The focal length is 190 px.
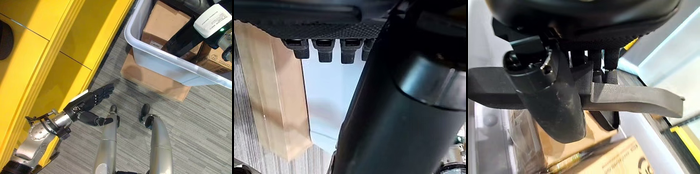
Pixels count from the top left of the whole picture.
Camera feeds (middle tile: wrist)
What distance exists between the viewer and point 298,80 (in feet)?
1.91

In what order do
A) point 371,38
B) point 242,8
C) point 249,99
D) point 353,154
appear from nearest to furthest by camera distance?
point 242,8 → point 353,154 → point 371,38 → point 249,99

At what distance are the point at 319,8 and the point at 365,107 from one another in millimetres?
34

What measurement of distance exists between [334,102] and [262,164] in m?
0.49

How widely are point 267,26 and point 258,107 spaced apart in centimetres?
64.9

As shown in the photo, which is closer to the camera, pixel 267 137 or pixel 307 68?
pixel 307 68

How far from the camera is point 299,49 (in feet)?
0.48

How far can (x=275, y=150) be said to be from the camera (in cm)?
68.0

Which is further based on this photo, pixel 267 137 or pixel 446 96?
pixel 267 137

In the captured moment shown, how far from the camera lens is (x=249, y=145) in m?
0.71

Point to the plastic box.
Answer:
(326,98)

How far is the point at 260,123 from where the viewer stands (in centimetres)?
67.7

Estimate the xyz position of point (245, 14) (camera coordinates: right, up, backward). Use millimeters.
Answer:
(-30, 21, -51)

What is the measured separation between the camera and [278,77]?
1.714 feet

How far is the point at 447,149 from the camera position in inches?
2.55

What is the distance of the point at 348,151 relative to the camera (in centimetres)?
7.1

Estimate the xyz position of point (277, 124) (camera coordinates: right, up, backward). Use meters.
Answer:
(-0.235, -0.120, -0.603)

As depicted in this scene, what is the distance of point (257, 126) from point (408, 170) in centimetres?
75.2
